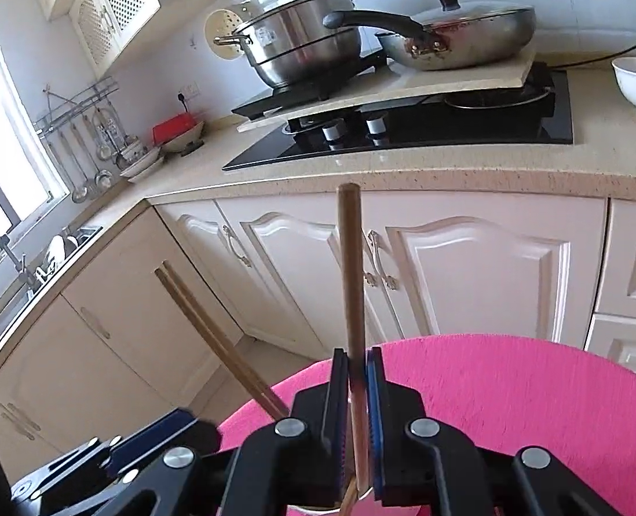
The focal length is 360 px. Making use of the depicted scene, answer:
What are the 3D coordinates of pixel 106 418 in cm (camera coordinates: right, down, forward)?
(-75.8, 54.6, 99.5)

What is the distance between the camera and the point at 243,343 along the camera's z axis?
1.473m

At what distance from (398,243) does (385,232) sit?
30mm

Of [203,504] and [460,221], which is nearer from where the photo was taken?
[203,504]

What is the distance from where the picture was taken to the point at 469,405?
274 mm

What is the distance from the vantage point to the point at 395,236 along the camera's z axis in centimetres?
59.6

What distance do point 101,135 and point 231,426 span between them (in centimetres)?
157.1

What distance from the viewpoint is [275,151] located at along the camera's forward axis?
792 mm

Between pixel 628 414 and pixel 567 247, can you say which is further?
pixel 567 247

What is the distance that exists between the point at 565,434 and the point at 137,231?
3.921ft

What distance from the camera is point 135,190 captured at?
1.291 meters

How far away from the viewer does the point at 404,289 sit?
67.9 cm

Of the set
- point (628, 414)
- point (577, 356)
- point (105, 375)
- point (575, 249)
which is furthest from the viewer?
point (105, 375)

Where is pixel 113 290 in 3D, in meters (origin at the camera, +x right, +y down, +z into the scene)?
(-0.670, 0.098, 1.024)

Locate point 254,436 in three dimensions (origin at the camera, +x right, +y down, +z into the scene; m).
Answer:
(-0.016, 0.041, 0.075)

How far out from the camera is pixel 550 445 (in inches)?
8.27

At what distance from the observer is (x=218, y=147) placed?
1.169 meters

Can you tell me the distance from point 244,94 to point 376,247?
1.056m

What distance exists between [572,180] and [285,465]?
1.413ft

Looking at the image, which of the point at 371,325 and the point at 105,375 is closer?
the point at 371,325

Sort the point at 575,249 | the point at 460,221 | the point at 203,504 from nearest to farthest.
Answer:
1. the point at 203,504
2. the point at 575,249
3. the point at 460,221

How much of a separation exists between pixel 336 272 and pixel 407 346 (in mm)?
431

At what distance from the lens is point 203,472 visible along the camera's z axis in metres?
0.067
